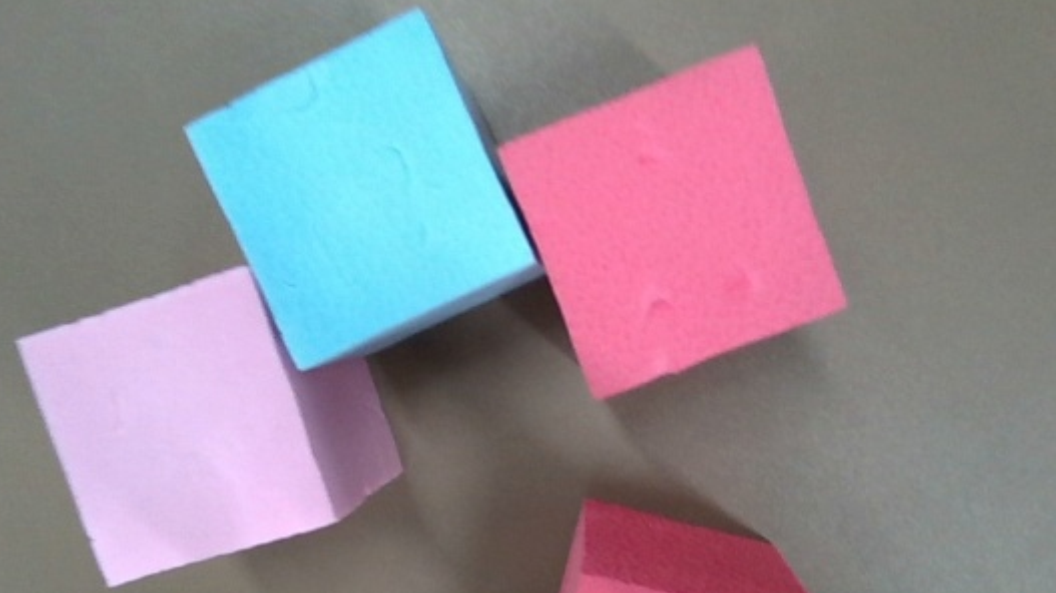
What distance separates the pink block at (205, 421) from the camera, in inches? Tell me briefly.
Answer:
The distance between the lens and the pink block at (205, 421) is 7.0 inches.
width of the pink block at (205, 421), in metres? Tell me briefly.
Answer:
The estimated width of the pink block at (205, 421) is 0.081 metres.
